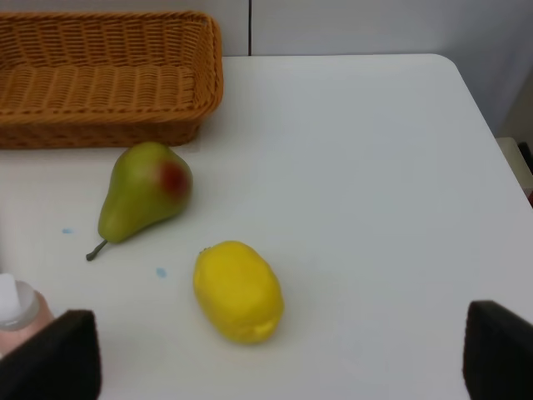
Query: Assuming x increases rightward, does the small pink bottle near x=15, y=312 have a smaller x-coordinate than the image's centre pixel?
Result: yes
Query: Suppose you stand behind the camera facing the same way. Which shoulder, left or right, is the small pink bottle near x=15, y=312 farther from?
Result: right
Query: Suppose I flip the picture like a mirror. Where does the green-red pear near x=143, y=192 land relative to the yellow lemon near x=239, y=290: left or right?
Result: right
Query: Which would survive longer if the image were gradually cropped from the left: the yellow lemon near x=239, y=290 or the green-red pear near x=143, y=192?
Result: the yellow lemon
